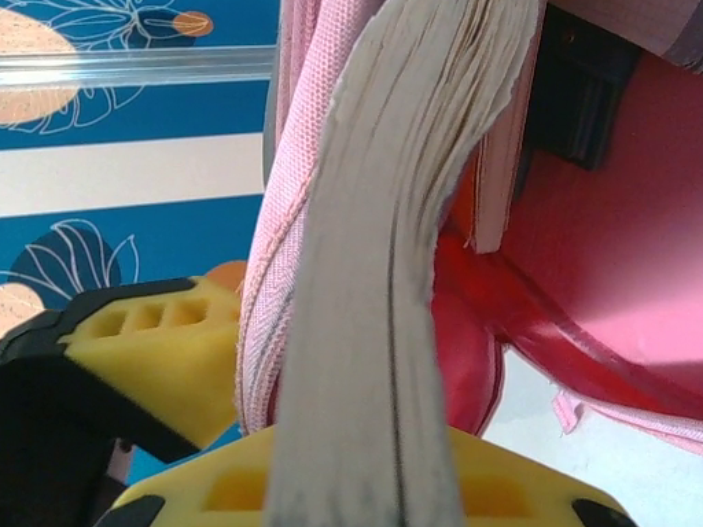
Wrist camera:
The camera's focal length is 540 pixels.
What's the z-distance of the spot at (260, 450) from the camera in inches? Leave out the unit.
3.0
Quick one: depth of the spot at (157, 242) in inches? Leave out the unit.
32.8
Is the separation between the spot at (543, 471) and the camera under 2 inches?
no
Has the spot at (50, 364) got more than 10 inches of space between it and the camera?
no
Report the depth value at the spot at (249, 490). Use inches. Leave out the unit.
2.9
